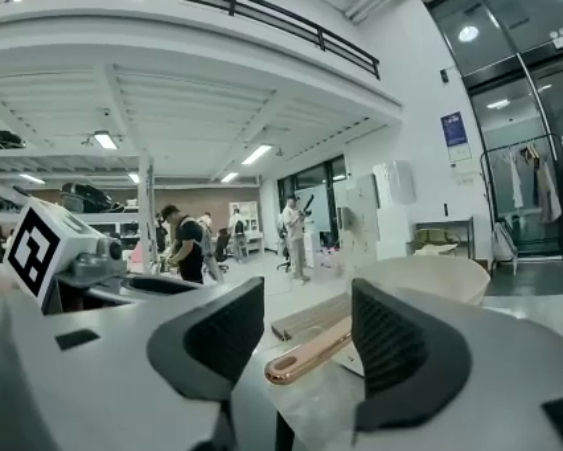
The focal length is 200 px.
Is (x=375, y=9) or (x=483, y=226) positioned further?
(x=375, y=9)

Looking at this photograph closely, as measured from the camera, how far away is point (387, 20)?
197.5 cm

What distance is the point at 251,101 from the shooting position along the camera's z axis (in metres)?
2.231

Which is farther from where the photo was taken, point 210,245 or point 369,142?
point 369,142

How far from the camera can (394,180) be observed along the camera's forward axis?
7.859 ft

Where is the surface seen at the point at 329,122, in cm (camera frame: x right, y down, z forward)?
(78.8, -170.1, 295.7)

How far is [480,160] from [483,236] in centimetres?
90.5

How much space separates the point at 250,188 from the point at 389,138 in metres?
3.939

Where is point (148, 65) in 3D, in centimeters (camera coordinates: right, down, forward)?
(-111.6, -119.7, 114.2)

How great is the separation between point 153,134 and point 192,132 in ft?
2.150

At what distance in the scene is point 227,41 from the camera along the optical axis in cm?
118.9

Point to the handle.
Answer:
(312, 355)

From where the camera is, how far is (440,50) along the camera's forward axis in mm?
1544

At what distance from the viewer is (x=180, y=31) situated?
1011mm

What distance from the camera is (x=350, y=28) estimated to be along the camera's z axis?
7.595 ft

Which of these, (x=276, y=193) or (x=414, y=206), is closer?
(x=414, y=206)

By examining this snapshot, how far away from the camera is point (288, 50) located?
138.0 cm

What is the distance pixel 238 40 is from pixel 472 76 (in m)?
2.894
